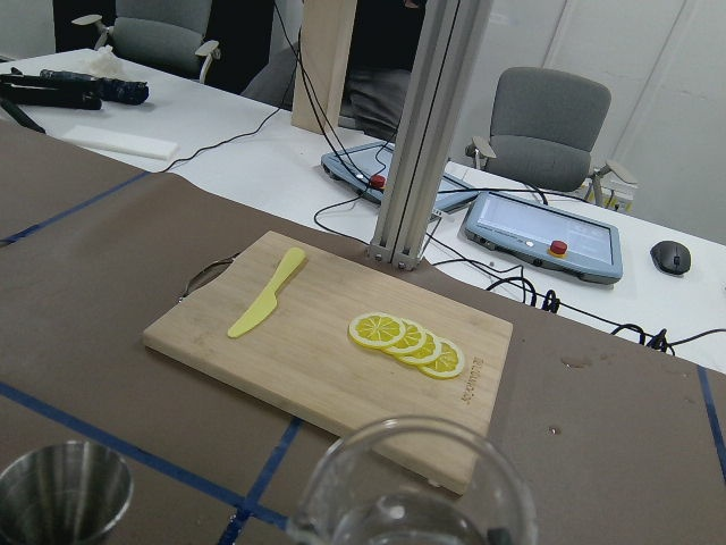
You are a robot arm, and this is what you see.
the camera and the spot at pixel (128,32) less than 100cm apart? No.
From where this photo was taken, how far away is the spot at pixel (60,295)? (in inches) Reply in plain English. In camera coordinates, the spot at pixel (60,295) has a depth of 21.3in.
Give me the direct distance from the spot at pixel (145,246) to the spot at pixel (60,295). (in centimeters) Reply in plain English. Between the spot at pixel (145,246) and the spot at pixel (60,295), the distance is 12.1cm.
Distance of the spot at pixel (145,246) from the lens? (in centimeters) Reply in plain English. The depth of the spot at pixel (145,246) is 63.8cm.
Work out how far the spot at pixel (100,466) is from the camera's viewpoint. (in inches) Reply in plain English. The spot at pixel (100,466) has a depth from the camera of 10.8in.
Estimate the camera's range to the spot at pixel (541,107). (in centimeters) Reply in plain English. Relative to the camera, the spot at pixel (541,107) sits at a depth of 195.7cm.
